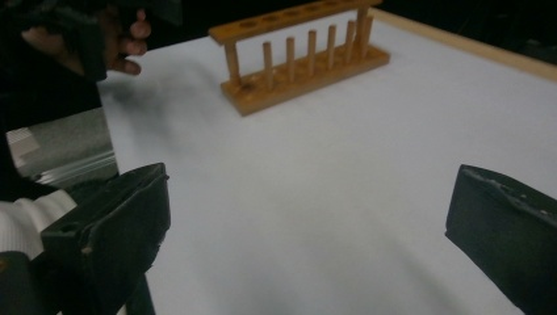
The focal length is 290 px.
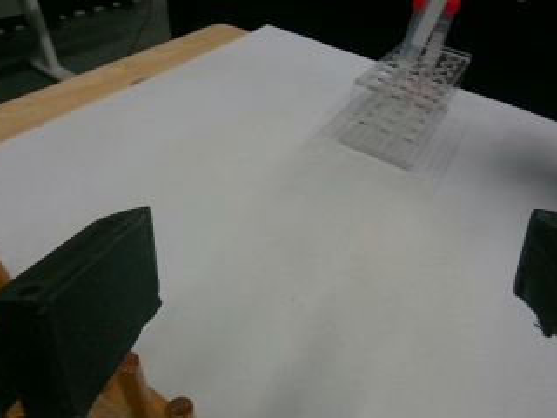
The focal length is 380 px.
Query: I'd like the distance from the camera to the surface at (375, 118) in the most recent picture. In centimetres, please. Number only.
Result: 42.0
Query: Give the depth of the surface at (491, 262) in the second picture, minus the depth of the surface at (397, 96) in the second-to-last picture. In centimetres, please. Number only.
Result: -5.9
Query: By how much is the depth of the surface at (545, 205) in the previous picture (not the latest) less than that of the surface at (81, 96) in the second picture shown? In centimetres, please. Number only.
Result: 40.1
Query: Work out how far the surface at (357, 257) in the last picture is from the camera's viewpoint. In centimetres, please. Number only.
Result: 29.1
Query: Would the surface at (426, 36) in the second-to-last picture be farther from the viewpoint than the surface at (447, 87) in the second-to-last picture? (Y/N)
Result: Y
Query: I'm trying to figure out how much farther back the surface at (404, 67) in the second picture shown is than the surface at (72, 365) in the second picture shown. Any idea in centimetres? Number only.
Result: 32.8
